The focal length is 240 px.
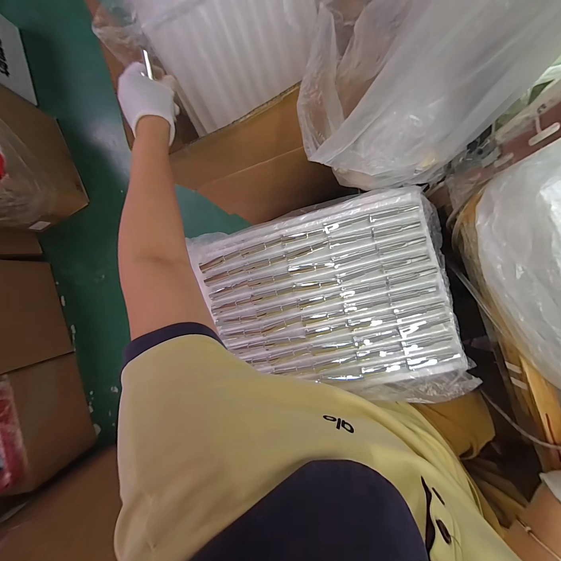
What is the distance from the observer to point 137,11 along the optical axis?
43.6 cm

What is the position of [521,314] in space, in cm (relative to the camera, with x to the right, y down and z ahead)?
(29.4, 4.2, 29.2)

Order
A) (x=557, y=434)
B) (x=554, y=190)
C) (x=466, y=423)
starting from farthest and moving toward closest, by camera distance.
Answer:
1. (x=466, y=423)
2. (x=557, y=434)
3. (x=554, y=190)

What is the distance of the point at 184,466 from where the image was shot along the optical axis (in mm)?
145

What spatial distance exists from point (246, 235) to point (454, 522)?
1.440 feet

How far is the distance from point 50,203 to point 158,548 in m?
1.44

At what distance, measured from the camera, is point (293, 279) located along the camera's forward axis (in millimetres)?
436

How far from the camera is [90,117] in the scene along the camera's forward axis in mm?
1202

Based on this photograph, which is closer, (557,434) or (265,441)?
(265,441)

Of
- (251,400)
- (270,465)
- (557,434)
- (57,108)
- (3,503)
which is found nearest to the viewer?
(270,465)

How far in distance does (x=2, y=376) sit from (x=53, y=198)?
29.62 inches

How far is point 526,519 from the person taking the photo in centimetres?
30.9

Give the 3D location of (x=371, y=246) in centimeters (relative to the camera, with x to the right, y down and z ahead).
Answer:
(16.2, -6.0, 42.4)

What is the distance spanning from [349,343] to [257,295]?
189 millimetres

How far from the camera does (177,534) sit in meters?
0.13

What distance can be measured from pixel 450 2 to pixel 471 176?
21.5cm

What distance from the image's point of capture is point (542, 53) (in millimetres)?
202

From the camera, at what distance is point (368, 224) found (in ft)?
1.39

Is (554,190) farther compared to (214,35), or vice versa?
(214,35)

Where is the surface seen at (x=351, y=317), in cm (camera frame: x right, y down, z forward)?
(12.7, 6.6, 42.9)

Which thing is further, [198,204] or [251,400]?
[198,204]

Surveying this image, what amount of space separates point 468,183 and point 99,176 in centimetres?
156.2

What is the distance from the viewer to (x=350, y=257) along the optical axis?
0.43m
